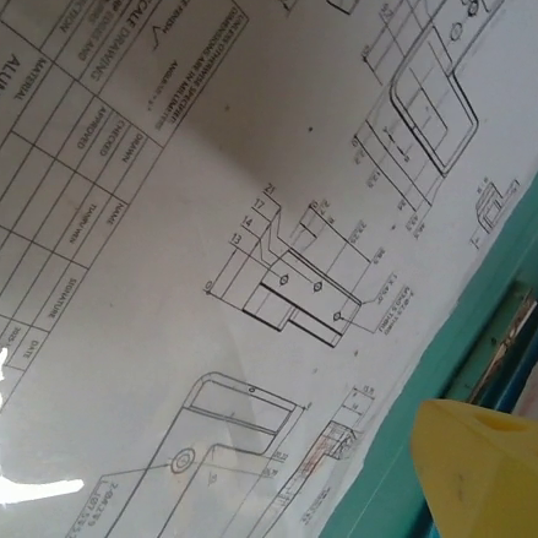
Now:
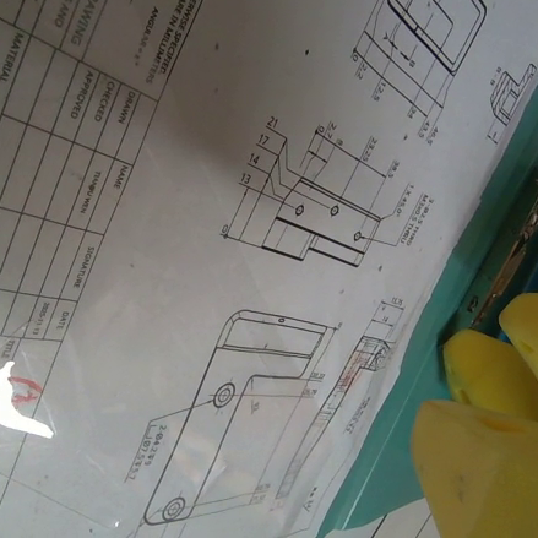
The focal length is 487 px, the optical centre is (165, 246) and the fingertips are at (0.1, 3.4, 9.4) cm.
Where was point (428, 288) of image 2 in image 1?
[400, 382]
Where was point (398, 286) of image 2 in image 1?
[372, 374]
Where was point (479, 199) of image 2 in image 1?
[457, 300]
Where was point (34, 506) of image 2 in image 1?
out of view
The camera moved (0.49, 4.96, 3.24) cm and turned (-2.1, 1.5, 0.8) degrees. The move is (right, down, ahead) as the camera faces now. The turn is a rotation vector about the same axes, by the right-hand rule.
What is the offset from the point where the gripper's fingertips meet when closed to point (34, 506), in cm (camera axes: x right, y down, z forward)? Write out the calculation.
Match in image 1: out of view, so can't triangulate
Depth by eye ~ 11.6 cm
Right of the camera = (x - centre x) * depth / focal length = (34 - 165) * 11.6 / 487 = -3.1 cm
Down from the camera = (y - centre y) * depth / focal length = (506 - 246) * 11.6 / 487 = 6.2 cm
From the fingertips = (right, down, depth) - fingertips = (-3.1, 6.2, 11.6) - (0.1, 3.4, 9.4) = (-3.2, 2.8, 2.2) cm
If I closed now, would that point be between the fingertips? no
